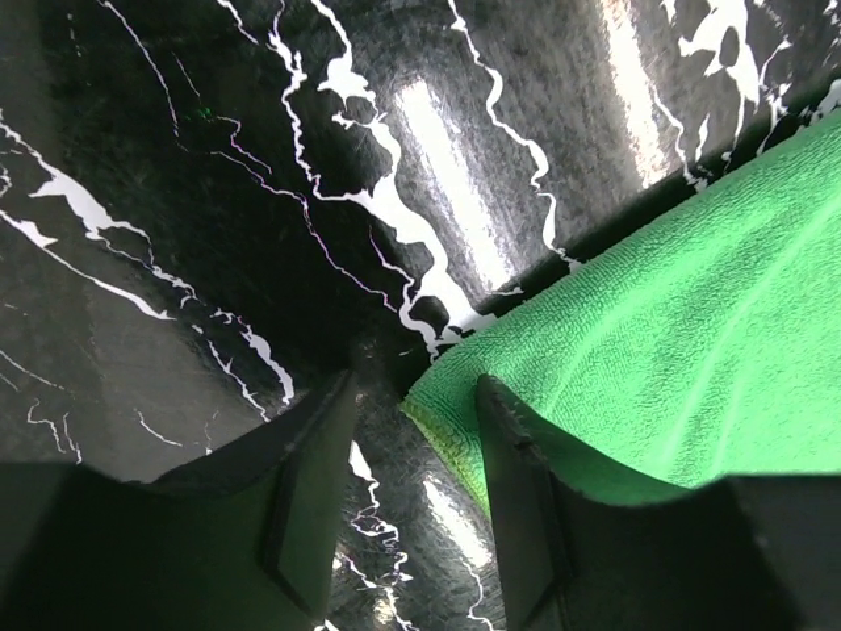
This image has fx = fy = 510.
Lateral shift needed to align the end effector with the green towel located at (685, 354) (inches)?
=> Right by 3.4 inches
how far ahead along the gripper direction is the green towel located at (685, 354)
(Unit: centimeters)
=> 1.5 centimeters
